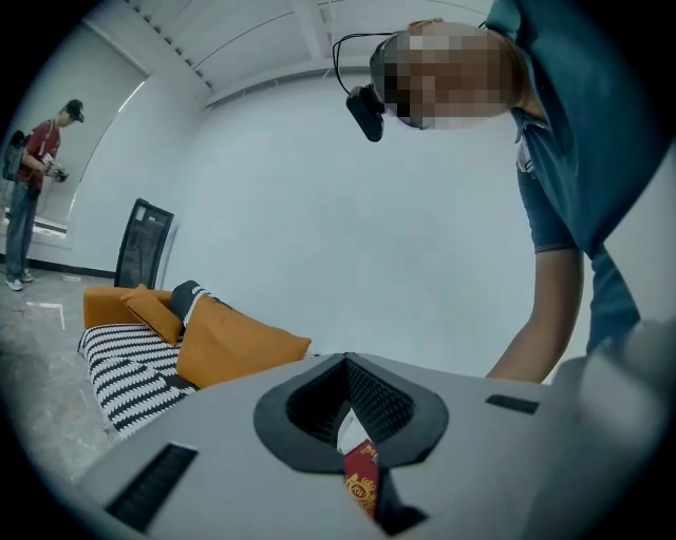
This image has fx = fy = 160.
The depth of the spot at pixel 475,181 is 54.9 centimeters.
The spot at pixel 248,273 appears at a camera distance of 74.5 centimeters.
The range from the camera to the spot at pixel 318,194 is 70.9 centimeters.
